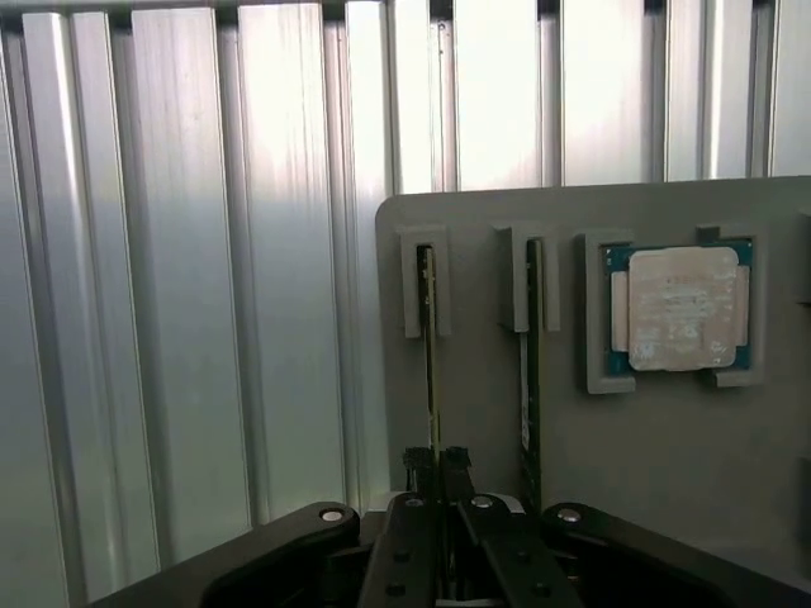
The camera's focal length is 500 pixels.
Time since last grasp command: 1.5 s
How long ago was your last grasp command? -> My last grasp command was 1.5 seconds ago.
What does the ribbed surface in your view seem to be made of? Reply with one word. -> Metal
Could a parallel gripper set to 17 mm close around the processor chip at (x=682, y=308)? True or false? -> False
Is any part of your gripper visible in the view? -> Yes, at the bottom.
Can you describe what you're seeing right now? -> A black gripper is over a gray holder containing thin upright boards and a square chip, set on a shiny ribbed surface.
